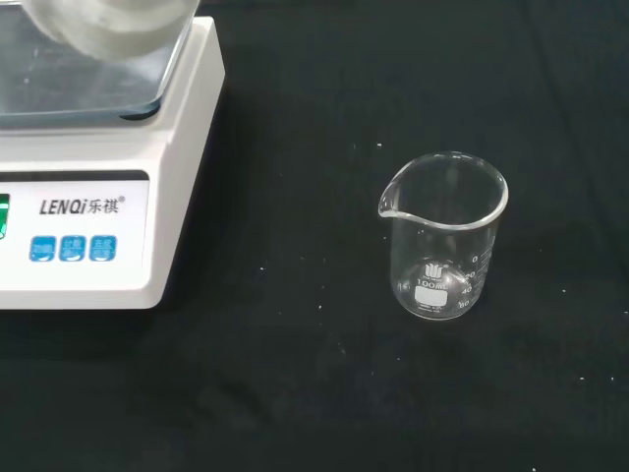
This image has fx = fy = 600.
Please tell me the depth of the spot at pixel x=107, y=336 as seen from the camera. Looks like 32.5 centimetres.
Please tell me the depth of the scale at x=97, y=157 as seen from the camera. Looks like 33.2 centimetres.
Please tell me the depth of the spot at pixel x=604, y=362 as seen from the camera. Looks like 30.1 centimetres.
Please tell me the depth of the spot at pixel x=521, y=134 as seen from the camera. Looks like 41.8 centimetres.
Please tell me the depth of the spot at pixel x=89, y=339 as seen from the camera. Looks like 32.4 centimetres.
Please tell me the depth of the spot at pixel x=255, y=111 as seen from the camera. Looks like 45.0 centimetres.
